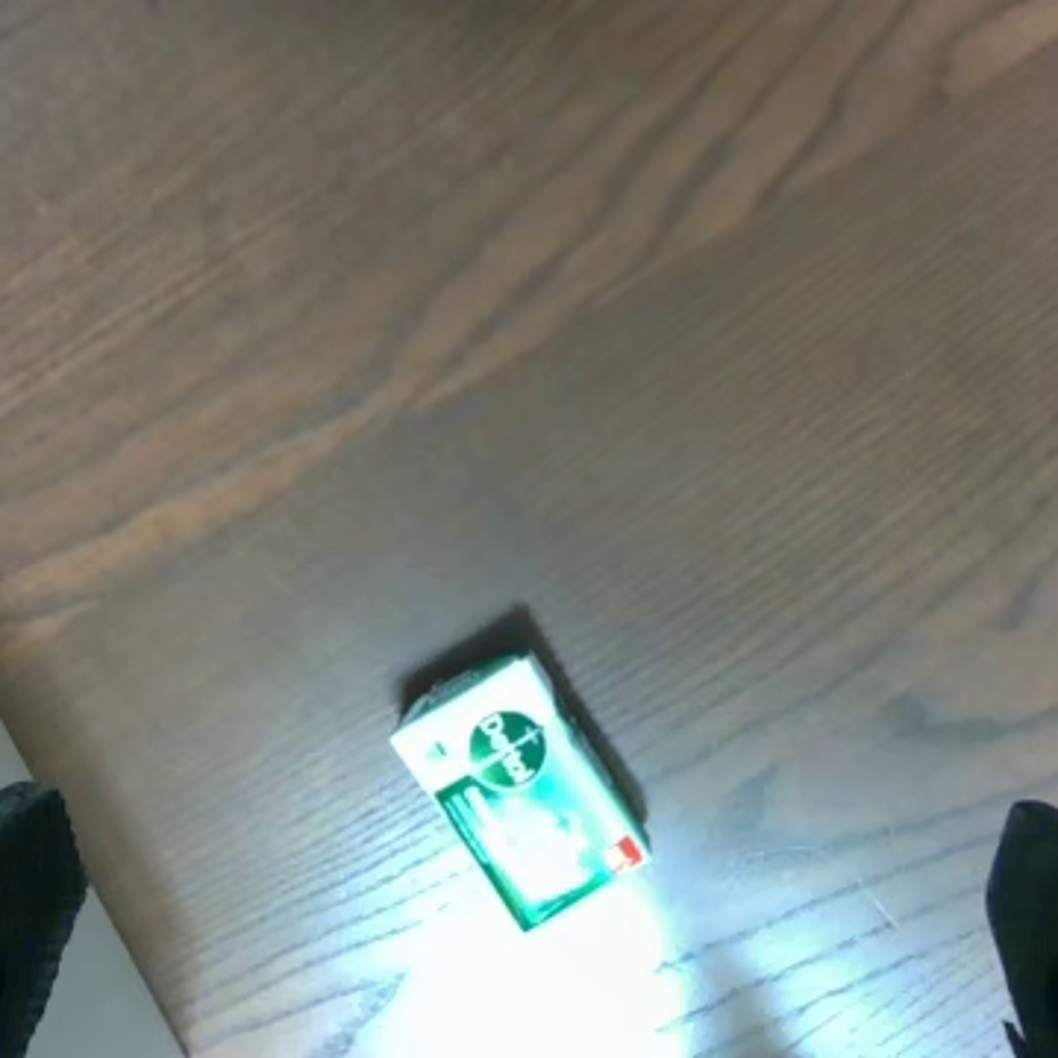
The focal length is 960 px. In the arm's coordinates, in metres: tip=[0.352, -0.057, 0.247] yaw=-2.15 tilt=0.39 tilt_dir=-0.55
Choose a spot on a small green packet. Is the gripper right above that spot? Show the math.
Small green packet: pixel (521, 771)
Going straight down, the gripper lands at: (532, 594)
Gap right in the image ~ -0.003 m
Gap up in the image ~ -0.058 m
Image right, in the arm's axes = (cos(yaw), sin(yaw)) = (cos(-2.15), sin(-2.15)) = (-0.547, -0.837)
Image up, in the arm's axes = (-sin(yaw), cos(yaw)) = (0.837, -0.547)
Move = gap right * image right + gap up * image up = -0.003 * (-0.547, -0.837) + (-0.058) * (0.837, -0.547) = (-0.047, 0.034) m
Goal = tip + move = (0.352, -0.057) + (-0.047, 0.034) = (0.305, -0.023) m
Length of the move = sqrt((-0.047)**2 + 0.034**2) = 0.058 m
Lined up (within 0.02 m)? 0.058 >= 0.02, so no
